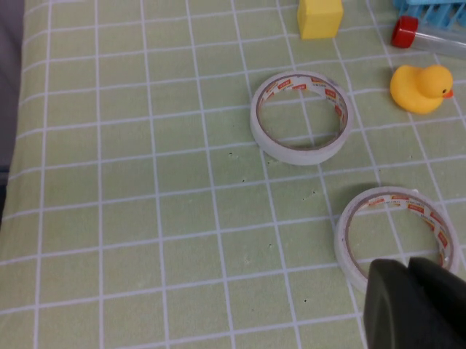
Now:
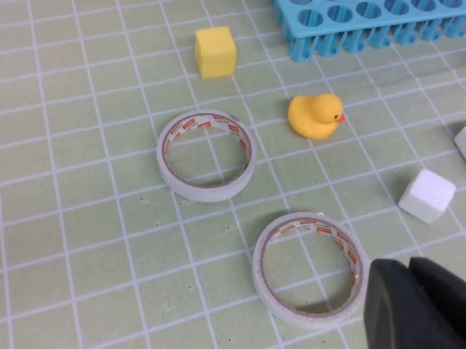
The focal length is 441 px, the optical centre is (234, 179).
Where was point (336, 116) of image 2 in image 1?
[444, 91]
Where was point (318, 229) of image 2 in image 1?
[409, 206]
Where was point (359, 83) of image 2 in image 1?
out of view
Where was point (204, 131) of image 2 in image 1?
[298, 94]
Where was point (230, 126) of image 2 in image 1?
[327, 90]
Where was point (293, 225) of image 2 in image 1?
[383, 198]
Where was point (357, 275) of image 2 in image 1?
[446, 258]
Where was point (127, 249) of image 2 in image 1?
[213, 199]
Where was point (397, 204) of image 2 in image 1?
out of view
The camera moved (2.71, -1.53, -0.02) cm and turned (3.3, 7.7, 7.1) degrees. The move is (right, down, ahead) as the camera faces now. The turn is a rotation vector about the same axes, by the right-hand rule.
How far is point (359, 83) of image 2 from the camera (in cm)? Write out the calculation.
In image 1: out of view, so can't triangulate
Depth by eye ≈ 53.7 cm
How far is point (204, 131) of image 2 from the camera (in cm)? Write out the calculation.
In image 1: (298, 94)
Lens distortion: small
Without the rotation = (298, 94) rotated by (-3.3, -7.7, -7.1) degrees = (229, 117)
Shift in x = 229 − 204 = 25 px
Pixels from centre = 229 − 234 = -5 px
Depth = (focal length × move right − pixels from centre × move ahead) ÷ shift = (441 × 2.71 − (-5) × (-0.02)) ÷ 25 = (1195.11 − 0.1) ÷ 25 = 1195.01 ÷ 25 = 47.8 cm
